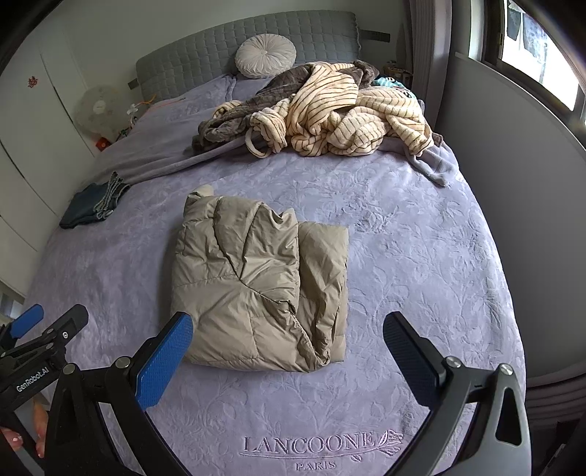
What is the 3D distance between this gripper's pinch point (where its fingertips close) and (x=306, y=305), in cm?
18.8

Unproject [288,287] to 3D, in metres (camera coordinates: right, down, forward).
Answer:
(0.001, 0.053, 0.299)

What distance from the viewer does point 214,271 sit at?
323 mm

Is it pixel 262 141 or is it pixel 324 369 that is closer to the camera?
pixel 324 369

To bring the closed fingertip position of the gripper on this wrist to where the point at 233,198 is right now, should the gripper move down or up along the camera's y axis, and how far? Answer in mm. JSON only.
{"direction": "up", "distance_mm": 122}

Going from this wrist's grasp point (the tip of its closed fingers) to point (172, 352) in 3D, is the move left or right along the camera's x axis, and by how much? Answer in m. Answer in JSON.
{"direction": "left", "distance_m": 0.054}

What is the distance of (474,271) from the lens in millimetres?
344

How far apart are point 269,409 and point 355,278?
0.273 m

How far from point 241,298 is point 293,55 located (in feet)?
4.602

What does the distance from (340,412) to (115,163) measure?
1.201 metres

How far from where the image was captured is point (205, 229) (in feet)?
1.176

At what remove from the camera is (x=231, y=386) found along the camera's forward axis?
31.6cm

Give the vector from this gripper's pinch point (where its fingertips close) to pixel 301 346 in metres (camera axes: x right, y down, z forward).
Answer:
(0.017, 0.091, 0.142)

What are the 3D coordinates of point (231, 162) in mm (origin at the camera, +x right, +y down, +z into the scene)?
(-178, -274, 665)

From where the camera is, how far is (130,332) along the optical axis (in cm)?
39.3

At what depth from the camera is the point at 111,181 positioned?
0.666m

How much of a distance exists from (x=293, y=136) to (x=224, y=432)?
73.0 cm

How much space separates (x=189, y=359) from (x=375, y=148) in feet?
2.190

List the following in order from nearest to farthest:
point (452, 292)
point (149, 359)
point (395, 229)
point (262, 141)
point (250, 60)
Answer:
1. point (149, 359)
2. point (452, 292)
3. point (395, 229)
4. point (262, 141)
5. point (250, 60)

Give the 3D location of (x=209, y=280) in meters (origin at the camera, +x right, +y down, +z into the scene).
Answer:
(-0.115, 0.048, 0.318)

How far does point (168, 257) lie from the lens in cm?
49.0

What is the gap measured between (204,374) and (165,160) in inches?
28.91

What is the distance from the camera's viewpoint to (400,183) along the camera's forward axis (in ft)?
1.646

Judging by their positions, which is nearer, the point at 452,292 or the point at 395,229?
the point at 452,292

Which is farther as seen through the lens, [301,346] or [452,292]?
[452,292]

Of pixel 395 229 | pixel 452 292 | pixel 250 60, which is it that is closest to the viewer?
pixel 452 292

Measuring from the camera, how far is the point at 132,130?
1.041m
